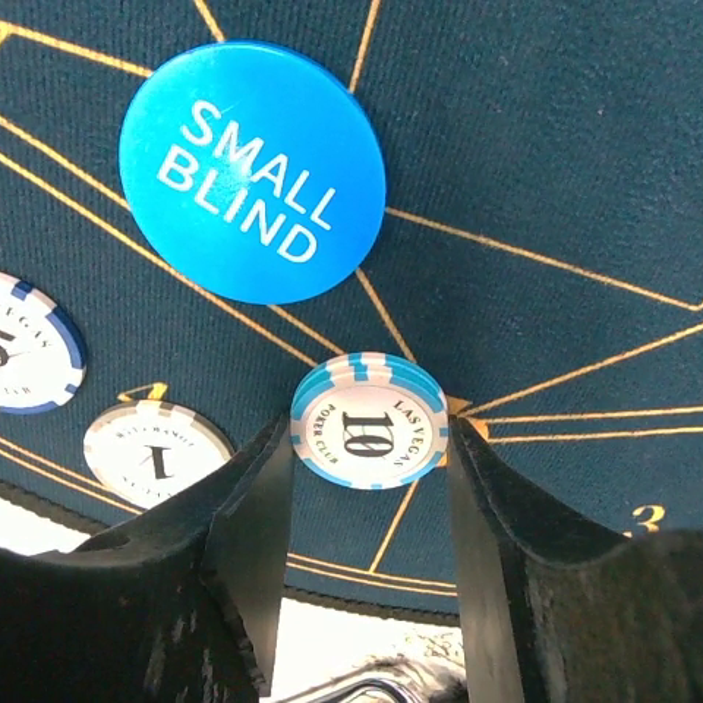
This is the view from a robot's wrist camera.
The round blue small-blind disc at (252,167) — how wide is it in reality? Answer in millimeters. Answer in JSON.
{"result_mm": 49}
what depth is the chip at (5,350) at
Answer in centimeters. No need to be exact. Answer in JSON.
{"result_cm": 13}
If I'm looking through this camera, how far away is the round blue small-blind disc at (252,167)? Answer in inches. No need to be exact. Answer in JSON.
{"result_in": 4}
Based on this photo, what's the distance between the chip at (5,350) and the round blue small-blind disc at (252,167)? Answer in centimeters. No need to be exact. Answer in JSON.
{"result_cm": 8}
